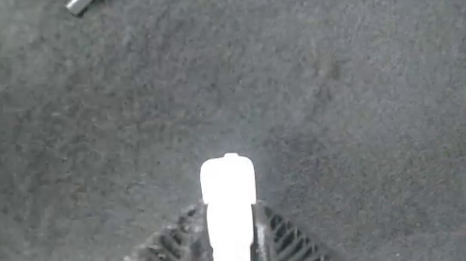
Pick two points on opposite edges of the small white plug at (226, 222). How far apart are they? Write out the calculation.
True size ≈ 1.3 cm
Edges: (208, 224), (252, 220)
Apparent size = √((252 − 208)² + (224 − 220)²) = 44 px
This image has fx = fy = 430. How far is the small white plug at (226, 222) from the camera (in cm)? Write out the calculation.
Depth = focal length × true size / apparent size = 430 × 1.3 / 44 = 12.7 cm
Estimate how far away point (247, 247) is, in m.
0.120
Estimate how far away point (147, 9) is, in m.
0.139
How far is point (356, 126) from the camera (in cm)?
15.4
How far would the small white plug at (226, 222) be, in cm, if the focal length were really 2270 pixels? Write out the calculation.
Depth = focal length × true size / apparent size = 2270 × 1.3 / 44 = 67.1 cm
